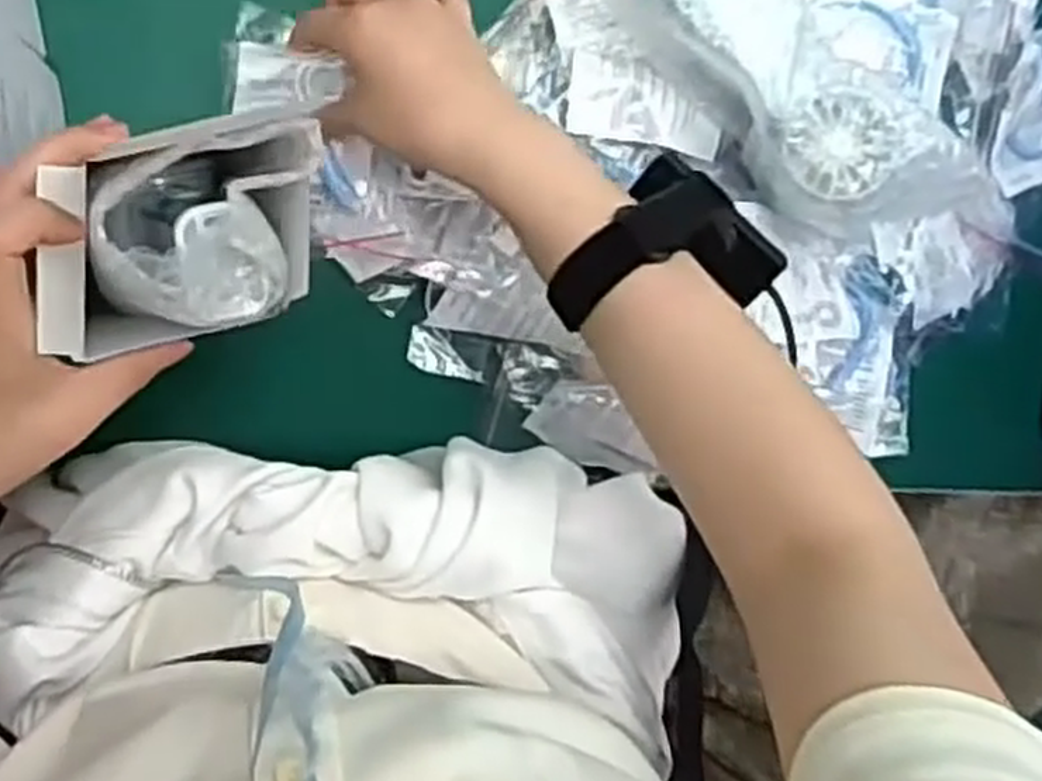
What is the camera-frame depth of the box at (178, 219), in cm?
35.7
